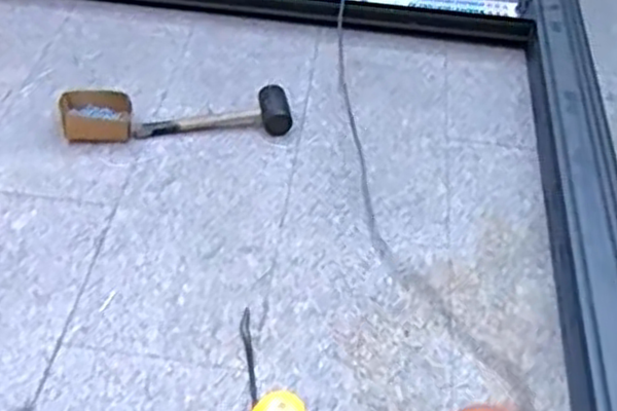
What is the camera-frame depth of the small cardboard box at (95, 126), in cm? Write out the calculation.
Opposite edges: (59, 111), (132, 111)
Real span across the line of sight ≈ 14.3 cm
Span in the image = 132 − 59 = 73 px
Focal length ≈ 730 px
Depth = focal length × real span ÷ span in the image = 730 × 14.3 ÷ 73 = 143.0 cm
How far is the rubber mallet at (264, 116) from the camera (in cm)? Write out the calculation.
Opposite edges: (134, 138), (286, 94)
Real span across the line of sight ≈ 31.4 cm
Span in the image = √((286 − 134)² + (138 − 94)²) = 158 px
Depth = focal length × real span ÷ span in the image = 730 × 31.4 ÷ 158 = 145.1 cm
